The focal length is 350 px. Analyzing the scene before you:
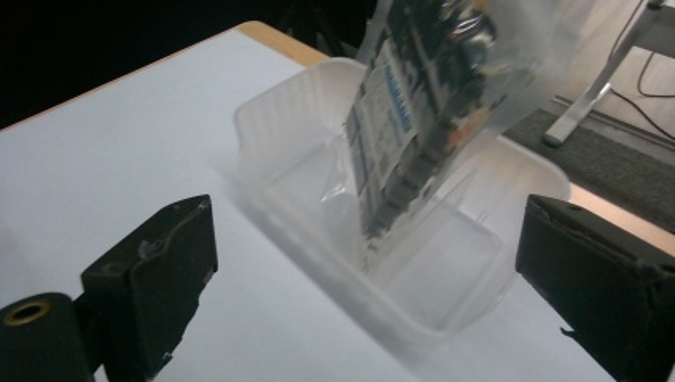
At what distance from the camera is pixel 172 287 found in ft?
0.235

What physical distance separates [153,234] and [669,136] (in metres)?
1.840

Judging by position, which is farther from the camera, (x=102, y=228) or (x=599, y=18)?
(x=599, y=18)

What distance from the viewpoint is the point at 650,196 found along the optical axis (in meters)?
1.150

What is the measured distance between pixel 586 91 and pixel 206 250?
1755 mm

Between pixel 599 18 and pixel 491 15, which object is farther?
pixel 599 18

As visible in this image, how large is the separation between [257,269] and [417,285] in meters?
0.140

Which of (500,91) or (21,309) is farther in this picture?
(500,91)

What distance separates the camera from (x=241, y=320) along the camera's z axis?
0.278 m

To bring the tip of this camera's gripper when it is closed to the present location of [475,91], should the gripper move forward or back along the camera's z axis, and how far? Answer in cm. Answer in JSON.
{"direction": "forward", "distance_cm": 4.8}

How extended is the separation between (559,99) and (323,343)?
1.627 meters

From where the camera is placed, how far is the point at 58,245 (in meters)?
0.316

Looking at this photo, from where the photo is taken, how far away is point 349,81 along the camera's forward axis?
34.4 cm

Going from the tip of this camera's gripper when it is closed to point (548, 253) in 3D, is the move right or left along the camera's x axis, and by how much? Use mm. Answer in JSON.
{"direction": "right", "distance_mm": 41}

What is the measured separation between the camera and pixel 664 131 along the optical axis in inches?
52.89

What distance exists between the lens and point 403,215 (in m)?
0.241

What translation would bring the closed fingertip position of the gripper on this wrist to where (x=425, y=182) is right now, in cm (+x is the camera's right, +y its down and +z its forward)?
(4.5, -1.4, 9.6)

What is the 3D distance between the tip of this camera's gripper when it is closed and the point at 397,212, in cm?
13.1

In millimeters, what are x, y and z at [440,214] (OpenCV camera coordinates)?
(98, 21, 326)

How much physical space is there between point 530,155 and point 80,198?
0.416 meters

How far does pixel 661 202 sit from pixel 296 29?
1.508 metres

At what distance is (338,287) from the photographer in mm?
293

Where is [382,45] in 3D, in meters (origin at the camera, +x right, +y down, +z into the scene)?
(0.035, -0.108, 0.254)

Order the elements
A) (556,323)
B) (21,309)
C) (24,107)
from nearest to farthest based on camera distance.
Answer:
1. (21,309)
2. (556,323)
3. (24,107)

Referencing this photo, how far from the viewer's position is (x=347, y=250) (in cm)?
31.1

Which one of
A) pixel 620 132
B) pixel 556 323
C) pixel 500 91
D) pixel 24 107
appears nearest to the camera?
pixel 500 91

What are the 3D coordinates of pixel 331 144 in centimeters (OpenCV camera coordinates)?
(-0.5, -5.4, 39.0)
